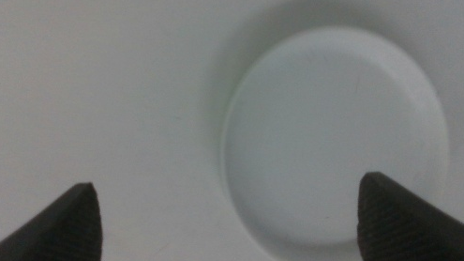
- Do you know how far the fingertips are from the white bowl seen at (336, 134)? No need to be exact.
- 0.24 metres
